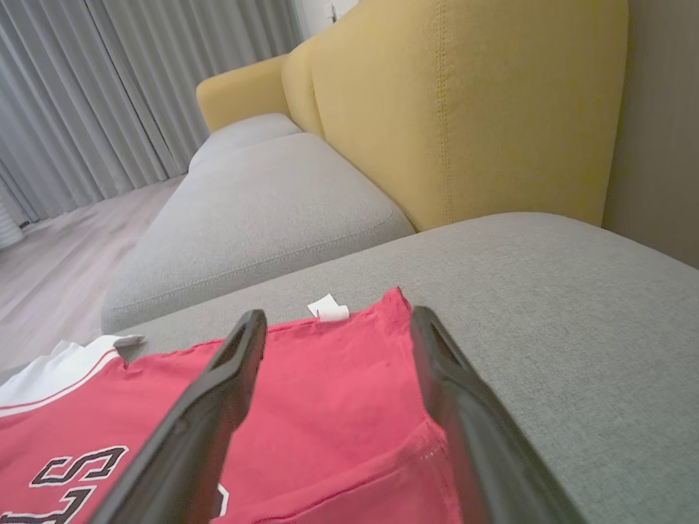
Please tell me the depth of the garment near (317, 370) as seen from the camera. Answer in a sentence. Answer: The z-distance from the camera to the garment near (317, 370) is 0.258m.
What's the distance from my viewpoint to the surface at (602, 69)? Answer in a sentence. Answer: Along the camera's viewing axis, the surface at (602, 69) is 0.501m out.
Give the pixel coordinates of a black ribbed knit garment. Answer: I can't tell, because I don't see any black ribbed knit garment.
